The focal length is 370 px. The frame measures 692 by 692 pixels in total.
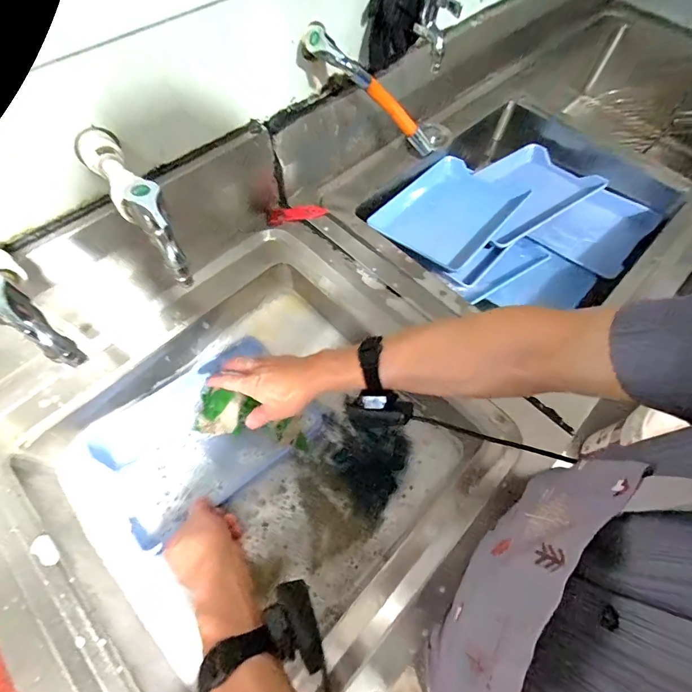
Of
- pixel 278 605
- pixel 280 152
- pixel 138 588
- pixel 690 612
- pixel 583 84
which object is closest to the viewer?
pixel 690 612

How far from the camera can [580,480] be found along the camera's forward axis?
28.3cm

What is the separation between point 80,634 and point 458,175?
94.6cm

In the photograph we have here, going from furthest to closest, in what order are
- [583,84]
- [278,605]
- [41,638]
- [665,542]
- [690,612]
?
1. [583,84]
2. [41,638]
3. [278,605]
4. [665,542]
5. [690,612]

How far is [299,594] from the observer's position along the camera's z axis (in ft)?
1.164

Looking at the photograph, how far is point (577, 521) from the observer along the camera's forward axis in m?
0.237

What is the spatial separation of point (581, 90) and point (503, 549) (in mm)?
1661

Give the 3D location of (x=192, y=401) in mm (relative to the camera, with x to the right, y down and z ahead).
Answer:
(-241, 87, 585)

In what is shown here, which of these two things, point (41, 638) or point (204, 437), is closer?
point (41, 638)

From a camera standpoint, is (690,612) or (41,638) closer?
(690,612)

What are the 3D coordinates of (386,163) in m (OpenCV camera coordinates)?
(0.079, -0.358, 0.729)

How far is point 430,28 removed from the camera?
547mm

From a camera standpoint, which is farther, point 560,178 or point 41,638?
point 560,178

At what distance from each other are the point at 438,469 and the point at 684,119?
1.086 meters

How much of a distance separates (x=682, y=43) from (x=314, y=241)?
1046mm

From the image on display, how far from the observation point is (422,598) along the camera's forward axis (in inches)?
15.55

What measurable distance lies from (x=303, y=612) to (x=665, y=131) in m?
1.309

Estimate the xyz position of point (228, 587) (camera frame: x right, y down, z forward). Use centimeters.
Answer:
(-11.3, 23.1, 35.6)

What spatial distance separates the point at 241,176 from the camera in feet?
2.308

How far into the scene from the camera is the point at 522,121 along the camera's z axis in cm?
82.4

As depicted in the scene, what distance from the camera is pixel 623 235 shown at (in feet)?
2.553

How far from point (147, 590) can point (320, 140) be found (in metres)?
0.703

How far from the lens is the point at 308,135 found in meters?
0.602
